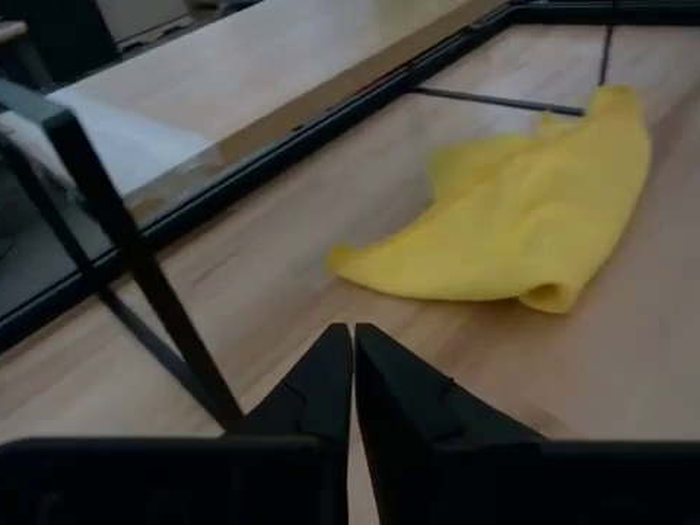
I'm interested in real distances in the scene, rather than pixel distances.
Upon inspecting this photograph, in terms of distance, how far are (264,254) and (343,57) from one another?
7.11 inches

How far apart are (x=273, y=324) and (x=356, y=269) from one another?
66mm

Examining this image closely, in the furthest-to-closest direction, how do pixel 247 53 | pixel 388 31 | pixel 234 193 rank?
1. pixel 234 193
2. pixel 247 53
3. pixel 388 31

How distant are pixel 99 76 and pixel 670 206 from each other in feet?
1.258

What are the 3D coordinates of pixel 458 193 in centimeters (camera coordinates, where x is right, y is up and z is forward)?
(7.2, 4.7, 32.5)

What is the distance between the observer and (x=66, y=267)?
36.2 cm

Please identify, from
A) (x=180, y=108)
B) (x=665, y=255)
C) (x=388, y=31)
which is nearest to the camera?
(x=180, y=108)

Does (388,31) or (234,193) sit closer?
(388,31)

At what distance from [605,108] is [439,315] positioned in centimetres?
20.6

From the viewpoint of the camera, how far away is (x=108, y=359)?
0.999 feet

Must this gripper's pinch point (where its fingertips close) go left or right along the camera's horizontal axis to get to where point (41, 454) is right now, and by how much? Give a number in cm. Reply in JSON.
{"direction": "left", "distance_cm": 2.4}

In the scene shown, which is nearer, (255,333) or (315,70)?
(315,70)

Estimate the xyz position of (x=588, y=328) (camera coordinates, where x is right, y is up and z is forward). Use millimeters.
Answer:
(127, -36, 263)

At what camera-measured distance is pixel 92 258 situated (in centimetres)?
36.4

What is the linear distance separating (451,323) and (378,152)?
0.229 metres

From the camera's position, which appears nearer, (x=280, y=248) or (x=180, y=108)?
(x=180, y=108)

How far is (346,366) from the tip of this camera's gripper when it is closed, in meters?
0.029

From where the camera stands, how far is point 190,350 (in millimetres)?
200

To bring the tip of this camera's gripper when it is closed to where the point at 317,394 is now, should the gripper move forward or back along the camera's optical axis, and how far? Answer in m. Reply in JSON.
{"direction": "back", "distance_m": 0.040}

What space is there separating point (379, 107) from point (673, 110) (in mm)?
270

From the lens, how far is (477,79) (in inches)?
21.70

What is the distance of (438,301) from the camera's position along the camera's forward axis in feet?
0.973

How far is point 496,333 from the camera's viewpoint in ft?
0.887

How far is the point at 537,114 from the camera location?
0.459 metres

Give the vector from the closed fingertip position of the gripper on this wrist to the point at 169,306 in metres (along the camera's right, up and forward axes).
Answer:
(-0.073, 0.002, 0.073)

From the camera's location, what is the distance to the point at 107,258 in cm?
36.7

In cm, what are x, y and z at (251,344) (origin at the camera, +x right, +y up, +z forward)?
(-6.3, -5.2, 29.4)
